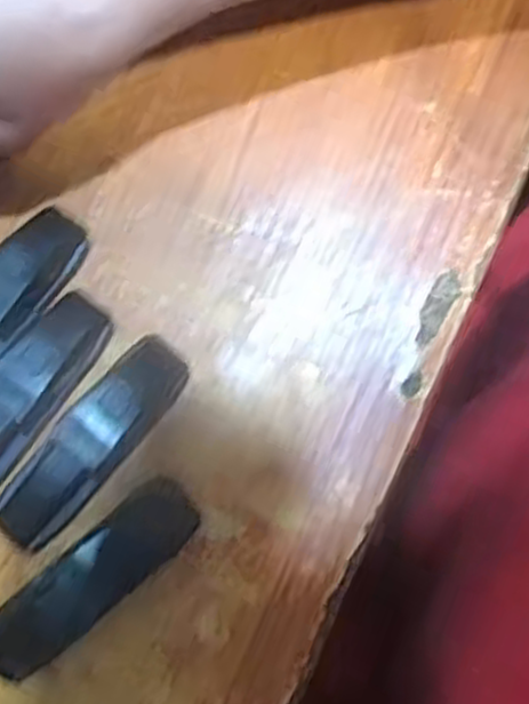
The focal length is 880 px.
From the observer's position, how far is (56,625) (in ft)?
0.88

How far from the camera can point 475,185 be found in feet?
0.97

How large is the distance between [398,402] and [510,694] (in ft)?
0.28

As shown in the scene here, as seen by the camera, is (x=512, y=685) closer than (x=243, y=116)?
Yes

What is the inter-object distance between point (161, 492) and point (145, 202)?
0.09 meters

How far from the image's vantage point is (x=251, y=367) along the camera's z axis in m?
0.28

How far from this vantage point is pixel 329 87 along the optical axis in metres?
0.30

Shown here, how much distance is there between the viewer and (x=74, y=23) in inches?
8.61

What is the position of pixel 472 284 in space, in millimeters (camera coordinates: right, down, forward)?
(67, -23, 290)

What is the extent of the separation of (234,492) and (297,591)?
0.114 ft

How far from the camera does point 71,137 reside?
11.38 inches

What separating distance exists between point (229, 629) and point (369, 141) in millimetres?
162

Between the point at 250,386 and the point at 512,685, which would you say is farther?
the point at 250,386

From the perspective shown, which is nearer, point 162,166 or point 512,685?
point 512,685

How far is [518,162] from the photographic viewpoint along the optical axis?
0.969 ft

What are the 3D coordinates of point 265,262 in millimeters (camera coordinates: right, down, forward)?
(0, -30, 287)

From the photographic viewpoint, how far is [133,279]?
285 millimetres

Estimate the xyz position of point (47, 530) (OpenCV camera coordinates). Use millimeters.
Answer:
(-66, 54, 270)

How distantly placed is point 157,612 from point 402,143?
0.17m

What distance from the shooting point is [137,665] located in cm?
27.1

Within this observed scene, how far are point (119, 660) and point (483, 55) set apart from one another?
22.8 cm
